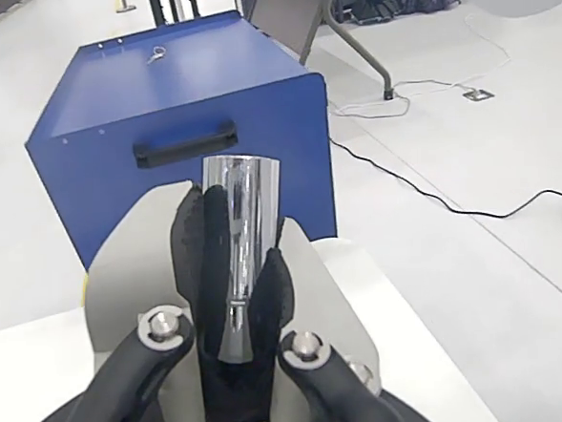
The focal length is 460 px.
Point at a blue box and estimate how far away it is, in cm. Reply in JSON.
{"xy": [135, 116], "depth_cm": 59.9}
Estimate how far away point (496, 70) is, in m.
2.59
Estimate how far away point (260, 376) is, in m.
0.11
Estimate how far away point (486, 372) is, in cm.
111.1
